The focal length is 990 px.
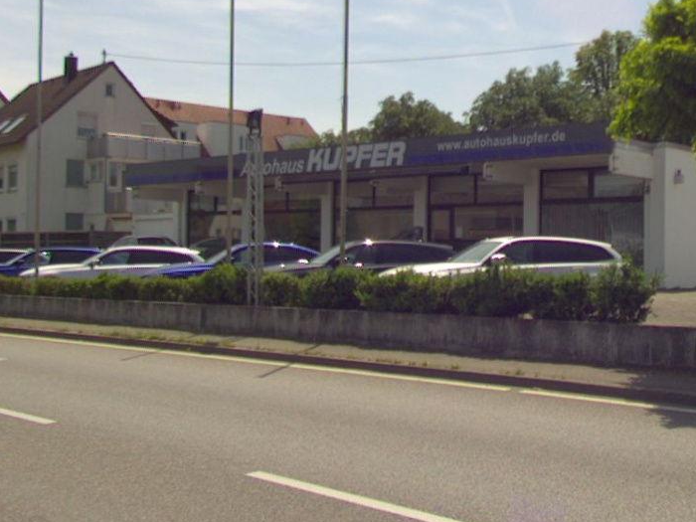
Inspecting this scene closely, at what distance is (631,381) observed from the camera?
9528 mm

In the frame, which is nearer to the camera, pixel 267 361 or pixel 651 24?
pixel 651 24

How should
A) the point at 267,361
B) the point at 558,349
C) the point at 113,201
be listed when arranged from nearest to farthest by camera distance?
the point at 558,349 → the point at 267,361 → the point at 113,201

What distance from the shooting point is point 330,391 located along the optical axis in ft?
33.4

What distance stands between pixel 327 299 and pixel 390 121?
47706mm

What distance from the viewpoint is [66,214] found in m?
54.8

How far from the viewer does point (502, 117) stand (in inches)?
2069

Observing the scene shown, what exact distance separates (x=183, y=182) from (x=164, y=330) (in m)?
16.8

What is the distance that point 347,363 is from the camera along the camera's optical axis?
39.2ft

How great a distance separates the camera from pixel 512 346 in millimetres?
11803

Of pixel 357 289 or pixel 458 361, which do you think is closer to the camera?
pixel 458 361

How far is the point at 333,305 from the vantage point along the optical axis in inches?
568

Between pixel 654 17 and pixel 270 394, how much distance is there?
548cm

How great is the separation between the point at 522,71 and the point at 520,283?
4451 centimetres

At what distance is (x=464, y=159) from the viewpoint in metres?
25.4

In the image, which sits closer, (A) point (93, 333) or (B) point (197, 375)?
(B) point (197, 375)

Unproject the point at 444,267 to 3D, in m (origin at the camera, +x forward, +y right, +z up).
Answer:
(15.71, 1.57, -0.10)

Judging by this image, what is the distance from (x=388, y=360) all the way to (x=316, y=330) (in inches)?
110

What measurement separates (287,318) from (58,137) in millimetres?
42599

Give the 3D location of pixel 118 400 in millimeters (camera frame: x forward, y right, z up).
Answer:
(10151, -2238, -1332)

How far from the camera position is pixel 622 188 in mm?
25153

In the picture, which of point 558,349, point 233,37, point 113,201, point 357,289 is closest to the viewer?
point 558,349

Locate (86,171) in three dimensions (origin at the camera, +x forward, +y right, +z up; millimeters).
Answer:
(55547, -14068, 4758)
